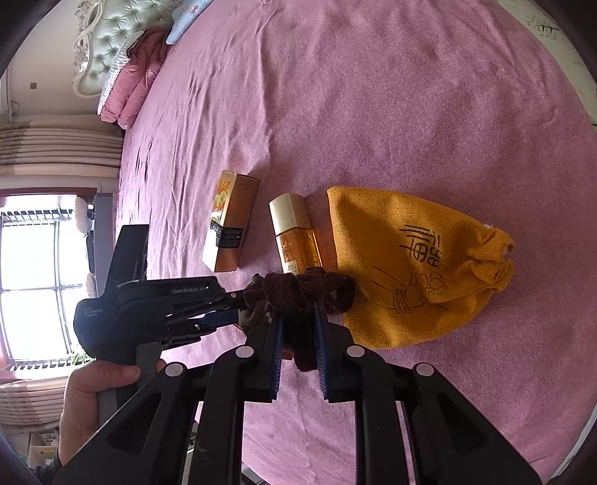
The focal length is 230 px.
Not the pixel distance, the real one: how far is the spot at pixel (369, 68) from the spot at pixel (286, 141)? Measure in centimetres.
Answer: 12.4 cm
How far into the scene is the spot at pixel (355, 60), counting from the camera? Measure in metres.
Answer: 0.173 m
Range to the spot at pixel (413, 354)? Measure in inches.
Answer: 6.2 in
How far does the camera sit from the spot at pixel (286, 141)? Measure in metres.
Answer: 0.235 m
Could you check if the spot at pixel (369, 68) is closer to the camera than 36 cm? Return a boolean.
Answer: true
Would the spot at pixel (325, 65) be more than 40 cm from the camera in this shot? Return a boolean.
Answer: false
